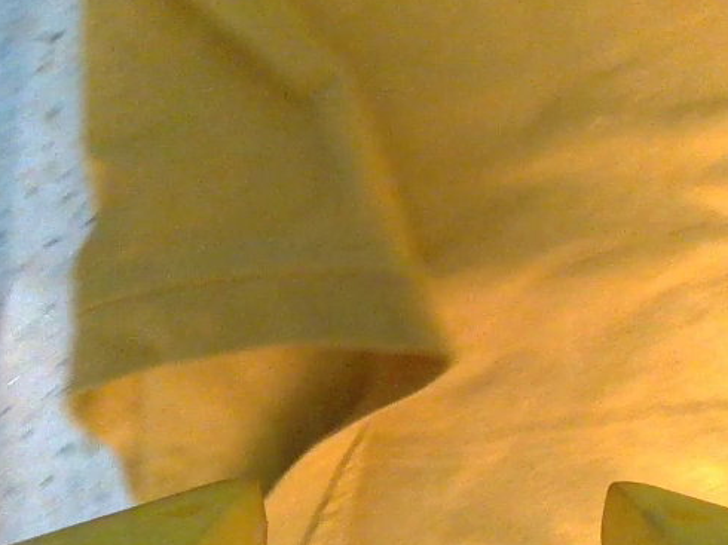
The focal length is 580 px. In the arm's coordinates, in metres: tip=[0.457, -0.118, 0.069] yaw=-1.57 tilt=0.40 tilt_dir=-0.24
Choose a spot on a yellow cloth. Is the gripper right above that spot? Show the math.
Yellow cloth: pixel (626, 153)
Going straight down, the gripper lands at: (410, 416)
Error right in the image ≈ 0.054 m
Error up in the image ≈ 0.067 m
Image right, in the arm's axes = (cos(yaw), sin(yaw)) = (cos(-1.57), sin(-1.57)) = (0.001, -1.000)
Image up, in the arm's axes = (-sin(yaw), cos(yaw)) = (1.000, 0.001)
Move = error right × image right + error up × image up = 0.054 × (0.001, -1.000) + 0.067 × (1.000, 0.001) = (0.067, -0.054) m
Goal = tip + move = (0.457, -0.118) + (0.067, -0.054) = (0.524, -0.172) m
Length of the move = √(0.067² + (-0.054)²) = 0.086 m
Lined up (within 0.02 m)? 0.086 ≥ 0.02, so no
